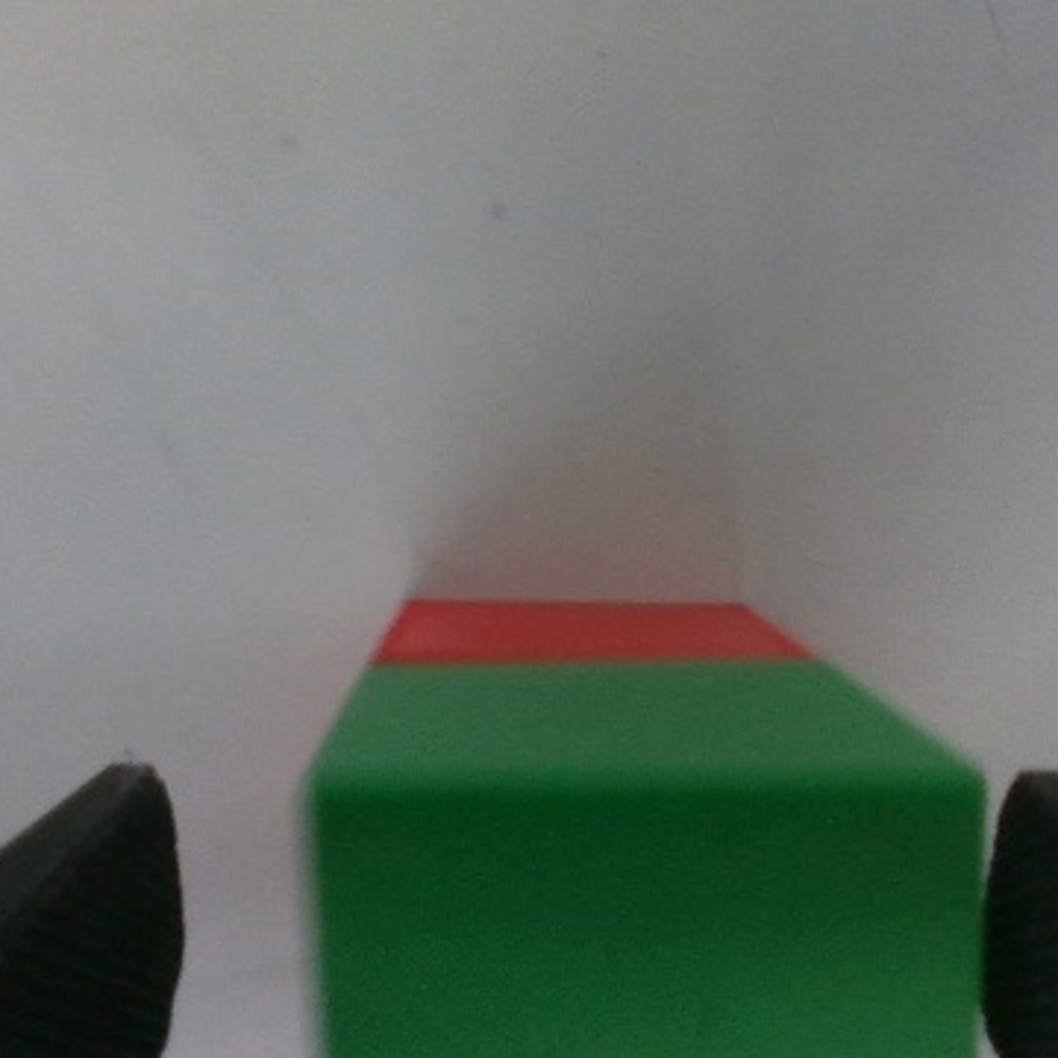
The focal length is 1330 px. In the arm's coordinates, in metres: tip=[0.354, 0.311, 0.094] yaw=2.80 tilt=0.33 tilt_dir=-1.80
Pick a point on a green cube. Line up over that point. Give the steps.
Green cube: at (648, 880)
Where the gripper would land: (574, 880)
Gap right in the picture ≈ 0.006 m
Gap up in the picture ≈ 0.002 m
Picture right, in the arm's axes = (cos(yaw), sin(yaw)) = (cos(2.80), sin(2.80)) = (-0.942, 0.335)
Picture up, in the arm's axes = (-sin(yaw), cos(yaw)) = (-0.335, -0.942)
Move = gap right × picture right + gap up × picture up = 0.006 × (-0.942, 0.335) + 0.002 × (-0.335, -0.942) = (-0.006, 0.000) m
Target = tip + move = (0.354, 0.311) + (-0.006, 0.000) = (0.348, 0.311) m
Length of the move = √((-0.006)² + 0.000²) = 0.006 m
Already lined up (within 0.02 m)? 0.006 < 0.02, so yes
